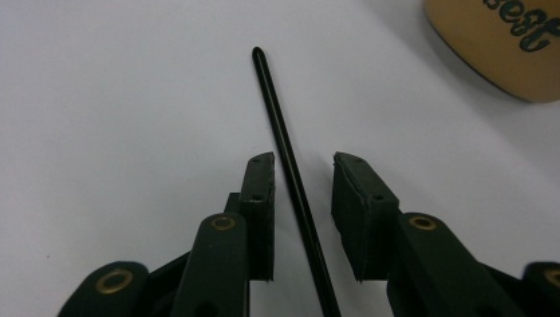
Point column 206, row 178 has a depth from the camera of 11.4 cm.
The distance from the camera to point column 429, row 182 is 11.5 cm.
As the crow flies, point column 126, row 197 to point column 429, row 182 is 11.9 cm.
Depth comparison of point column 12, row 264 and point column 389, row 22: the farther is point column 389, row 22.
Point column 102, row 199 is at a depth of 11.2 cm.
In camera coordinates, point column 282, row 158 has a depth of 11.6 cm.
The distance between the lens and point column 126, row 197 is 11.2 cm.
